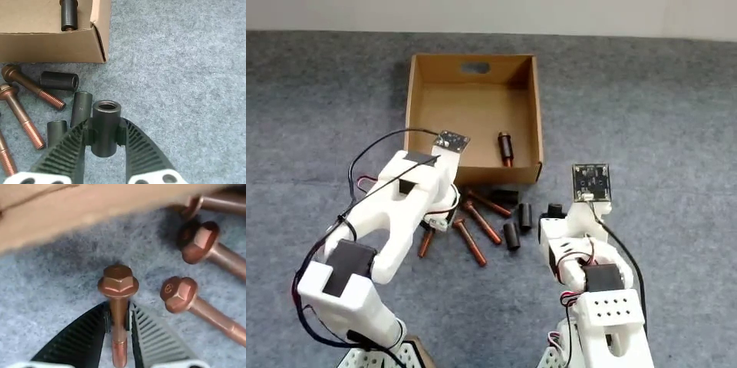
From the camera, pixel x=124, y=324 is more distant than the bolt seen at x=118, y=284 by 2.2 cm.
Measured from the camera, the farther of pixel x=178, y=349 and pixel x=245, y=310 is pixel x=245, y=310.
Looking through the camera, pixel x=129, y=267 is about 9.3 cm away.
From the lens, pixel x=116, y=253 is about 9.0 cm away.
Measured in 3D, the distance from pixel x=129, y=267 to the bolt seen at x=118, y=284 is 1.1 cm.
In this image, the depth of pixel x=192, y=298 is roughly 9.2 cm.
distance from pixel x=124, y=324 to pixel x=245, y=310 is roughly 6.3 cm
The picture puts pixel x=164, y=351 at a depth of 8.4 cm.
